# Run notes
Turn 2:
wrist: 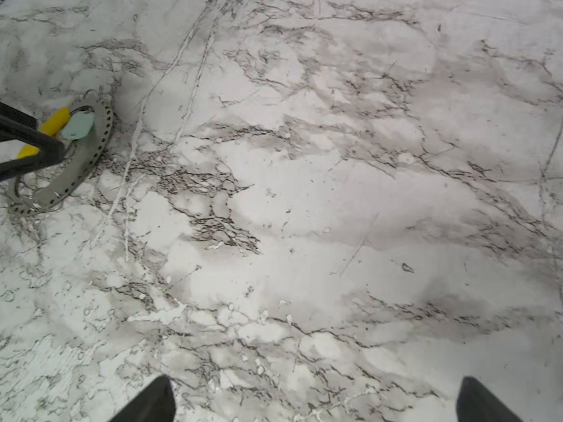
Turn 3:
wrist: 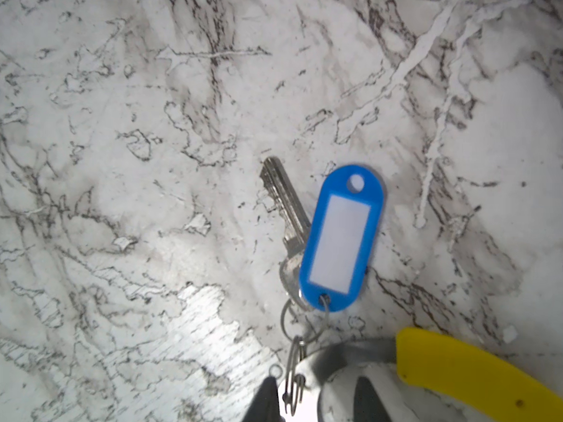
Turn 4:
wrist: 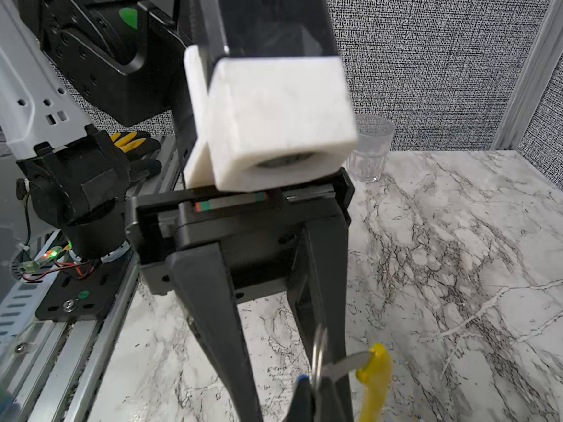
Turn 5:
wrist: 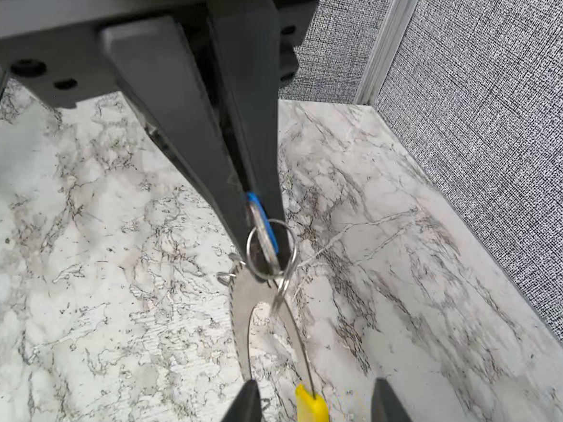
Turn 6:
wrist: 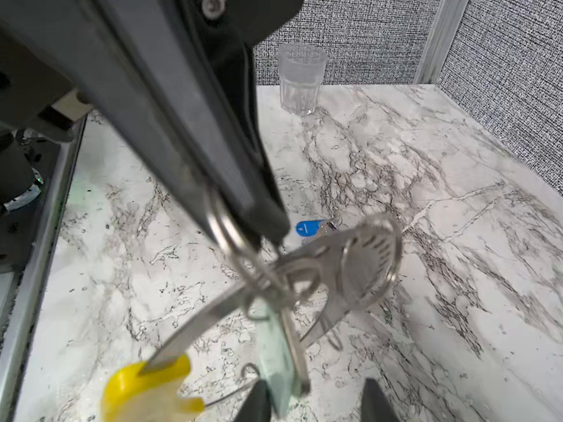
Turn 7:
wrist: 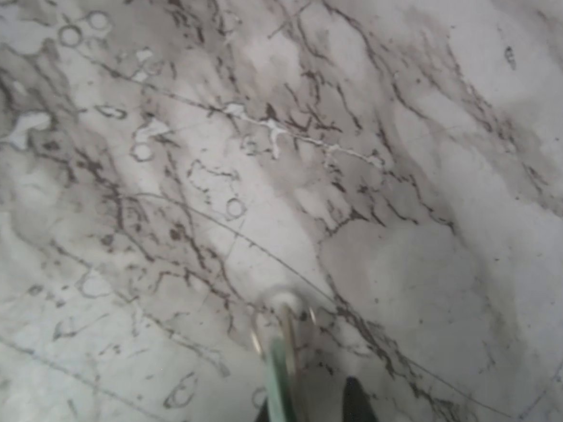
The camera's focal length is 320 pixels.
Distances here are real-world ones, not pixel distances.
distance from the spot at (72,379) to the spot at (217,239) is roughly 48 mm
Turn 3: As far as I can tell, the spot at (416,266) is 107 mm from the camera.
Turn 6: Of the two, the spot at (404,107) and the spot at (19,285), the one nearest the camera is the spot at (19,285).
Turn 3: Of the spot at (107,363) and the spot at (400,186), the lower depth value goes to the spot at (400,186).
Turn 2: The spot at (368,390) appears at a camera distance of 197 mm.
